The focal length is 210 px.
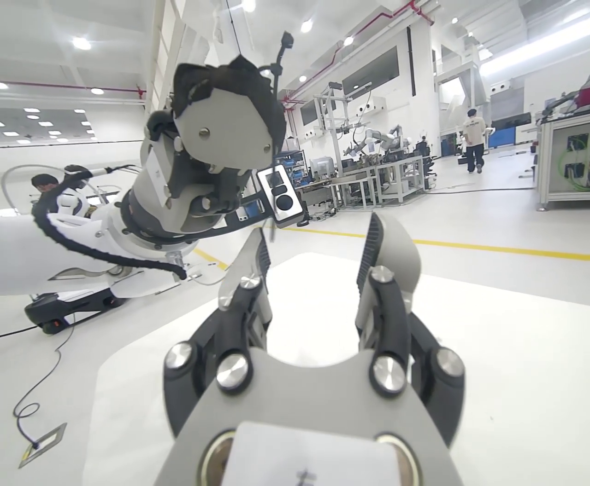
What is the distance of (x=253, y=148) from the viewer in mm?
124

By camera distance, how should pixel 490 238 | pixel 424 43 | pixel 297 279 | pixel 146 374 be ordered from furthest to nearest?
1. pixel 424 43
2. pixel 490 238
3. pixel 297 279
4. pixel 146 374

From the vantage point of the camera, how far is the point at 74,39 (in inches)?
151.80

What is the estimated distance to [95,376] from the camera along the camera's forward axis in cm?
132.4

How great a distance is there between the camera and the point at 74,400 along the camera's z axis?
1.17 metres

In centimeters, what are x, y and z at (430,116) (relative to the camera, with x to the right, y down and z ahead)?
(304.3, -287.2, 529.2)

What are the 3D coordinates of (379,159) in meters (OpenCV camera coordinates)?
(1.275, -1.288, 3.908)

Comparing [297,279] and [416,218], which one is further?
[416,218]

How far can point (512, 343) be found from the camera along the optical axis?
0.952 feet

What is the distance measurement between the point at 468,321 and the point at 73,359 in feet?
8.21

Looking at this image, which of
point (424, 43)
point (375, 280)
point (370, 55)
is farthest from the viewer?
point (370, 55)

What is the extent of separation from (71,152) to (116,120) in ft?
4.47

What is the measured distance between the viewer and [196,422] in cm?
4.7

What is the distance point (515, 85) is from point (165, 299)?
26.499ft

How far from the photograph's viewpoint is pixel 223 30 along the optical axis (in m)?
3.73

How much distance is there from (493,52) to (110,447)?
8157 millimetres

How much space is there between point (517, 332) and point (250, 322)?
0.41m

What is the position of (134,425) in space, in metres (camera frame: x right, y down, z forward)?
(-0.252, 0.281, 0.290)

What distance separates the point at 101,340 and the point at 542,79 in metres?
8.38

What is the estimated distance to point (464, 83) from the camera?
5.10m

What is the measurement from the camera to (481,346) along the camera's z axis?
29.5cm

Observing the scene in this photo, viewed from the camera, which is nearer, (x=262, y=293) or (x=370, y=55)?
(x=262, y=293)

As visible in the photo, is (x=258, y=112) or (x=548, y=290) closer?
(x=258, y=112)
